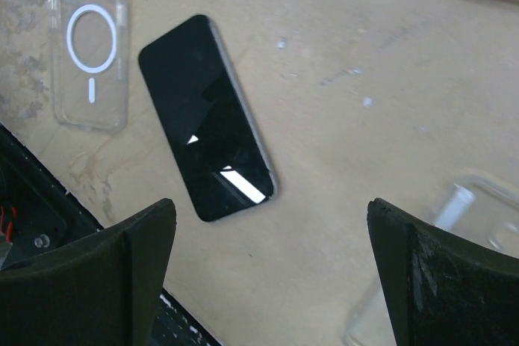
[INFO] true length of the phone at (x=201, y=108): 5.6 in
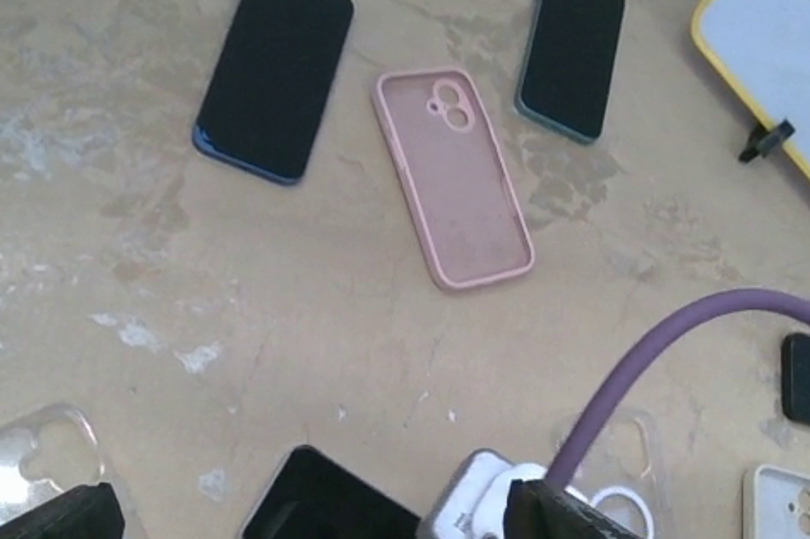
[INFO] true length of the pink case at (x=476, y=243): 6.0 in
